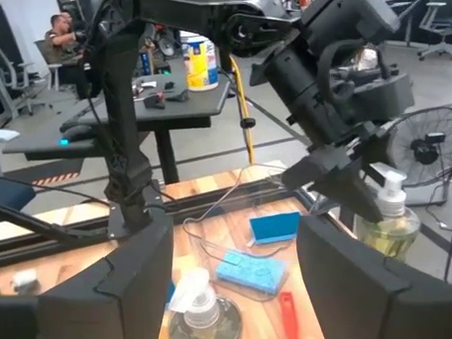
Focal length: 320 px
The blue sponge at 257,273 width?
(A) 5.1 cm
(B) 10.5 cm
(A)

